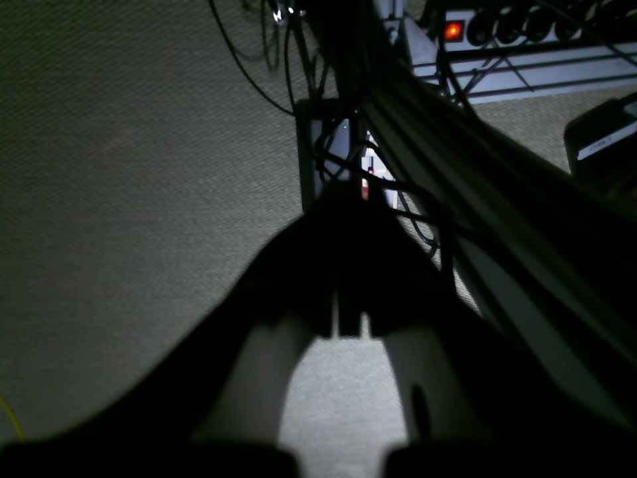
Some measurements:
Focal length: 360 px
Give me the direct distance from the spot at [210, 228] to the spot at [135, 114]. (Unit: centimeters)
22.0 cm.

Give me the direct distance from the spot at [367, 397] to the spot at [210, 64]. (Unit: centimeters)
81.5 cm.

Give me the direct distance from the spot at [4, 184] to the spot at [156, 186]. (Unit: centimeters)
23.9 cm.

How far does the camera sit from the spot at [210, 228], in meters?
0.697 m.

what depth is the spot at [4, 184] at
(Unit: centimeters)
63.9 cm.

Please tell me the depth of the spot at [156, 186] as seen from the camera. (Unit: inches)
25.6 in.

